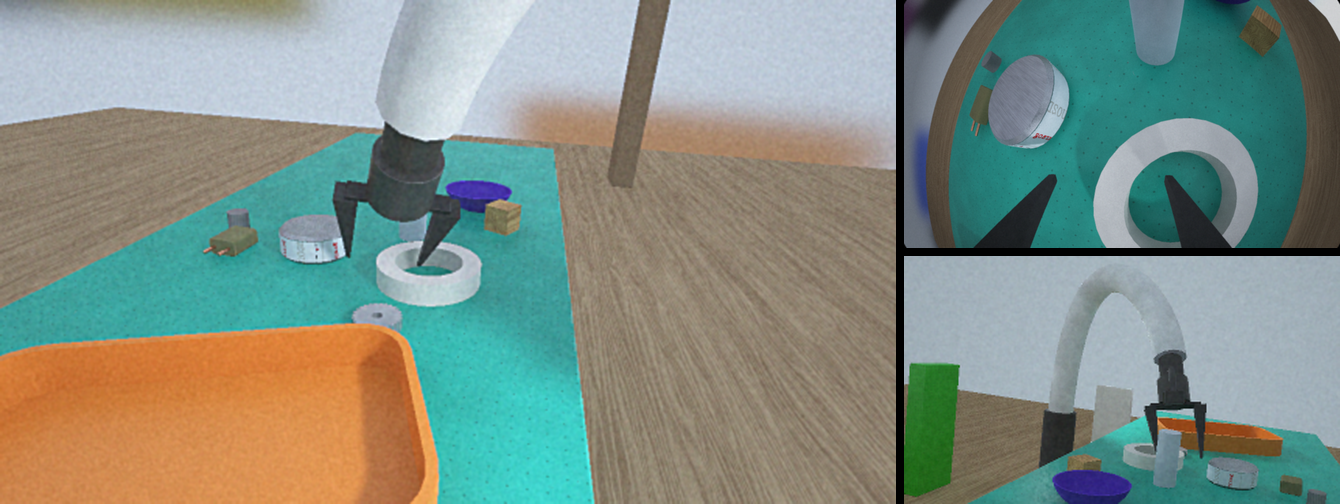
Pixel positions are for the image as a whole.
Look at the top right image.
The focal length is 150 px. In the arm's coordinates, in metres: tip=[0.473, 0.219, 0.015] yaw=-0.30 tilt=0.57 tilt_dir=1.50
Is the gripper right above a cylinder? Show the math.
Cylinder: at (1156, 29)
Where the gripper would land: (1113, 177)
Gap right in the picture: about 0.037 m
Gap up in the picture: about 0.094 m
Picture right, in the arm's axes = (cos(yaw), sin(yaw)) = (cos(-0.30), sin(-0.30)) = (0.955, -0.296)
Picture up, in the arm's axes = (-sin(yaw), cos(yaw)) = (0.296, 0.955)
Move = gap right * picture right + gap up * picture up = 0.037 * (0.955, -0.296) + 0.094 * (0.296, 0.955) = (0.063, 0.079) m
Target = tip + move = (0.473, 0.219) + (0.063, 0.079) = (0.536, 0.298) m
Distance to move = sqrt(0.063^2 + 0.079^2) = 0.101 m
Lined up (within 0.02 m)? 0.101 >= 0.02, so no
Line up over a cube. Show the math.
Cube: at (1261, 31)
Where the gripper would land: (1113, 177)
Gap right in the picture: about 0.157 m
Gap up in the picture: about 0.126 m
Picture right, in the arm's axes = (cos(yaw), sin(yaw)) = (cos(-0.30), sin(-0.30)) = (0.955, -0.296)
Picture up, in the arm's axes = (-sin(yaw), cos(yaw)) = (0.296, 0.955)
Move = gap right * picture right + gap up * picture up = 0.157 * (0.955, -0.296) + 0.126 * (0.296, 0.955) = (0.187, 0.074) m
Target = tip + move = (0.473, 0.219) + (0.187, 0.074) = (0.660, 0.293) m
Distance to move = sqrt(0.187^2 + 0.074^2) = 0.201 m
Lined up to begin with (within 0.02 m)? 0.201 >= 0.02, so no
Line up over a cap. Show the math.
Cap: at (991, 62)
Where the gripper would land: (1113, 177)
Gap right in the picture: about -0.183 m
Gap up in the picture: about 0.138 m
Picture right, in the arm's axes = (cos(yaw), sin(yaw)) = (cos(-0.30), sin(-0.30)) = (0.955, -0.296)
Picture up, in the arm's axes = (-sin(yaw), cos(yaw)) = (0.296, 0.955)
Move = gap right * picture right + gap up * picture up = -0.183 * (0.955, -0.296) + 0.138 * (0.296, 0.955) = (-0.134, 0.186) m
Target = tip + move = (0.473, 0.219) + (-0.134, 0.186) = (0.339, 0.405) m
Distance to move = sqrt((-0.134)^2 + 0.186^2) = 0.229 m
Lined up to begin with (within 0.02 m)? 0.229 >= 0.02, so no
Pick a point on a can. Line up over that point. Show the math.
Can: at (1028, 103)
Where the gripper would land: (1113, 177)
Gap right in the picture: about -0.059 m
Gap up in the picture: about 0.053 m
Picture right, in the arm's axes = (cos(yaw), sin(yaw)) = (cos(-0.30), sin(-0.30)) = (0.955, -0.296)
Picture up, in the arm's axes = (-sin(yaw), cos(yaw)) = (0.296, 0.955)
Move = gap right * picture right + gap up * picture up = -0.059 * (0.955, -0.296) + 0.053 * (0.296, 0.955) = (-0.041, 0.068) m
Target = tip + move = (0.473, 0.219) + (-0.041, 0.068) = (0.432, 0.287) m
Distance to move = sqrt((-0.041)^2 + 0.068^2) = 0.079 m
Lined up to begin with (within 0.02 m)? 0.079 >= 0.02, so no
